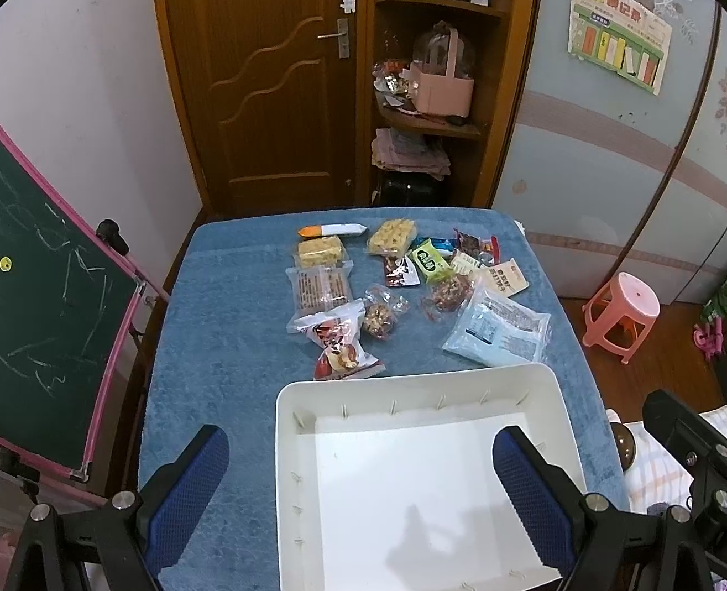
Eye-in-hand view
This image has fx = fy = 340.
Between the spot at [131, 417] and the red-and-white packet at pixel [340, 343], what's closest to the camera? It may not be in the frame, in which case answer "unknown".
Answer: The red-and-white packet at pixel [340, 343].
The white bin at pixel [304, 514] is how far from the camera in cm? Round it. It may not be in the frame, in which case answer "unknown".
Answer: 32 centimetres.
Tell me the distance from the camera to the wooden door. [cm] Round it. It may not be in the frame, in which case answer "unknown".
Answer: 124 centimetres.
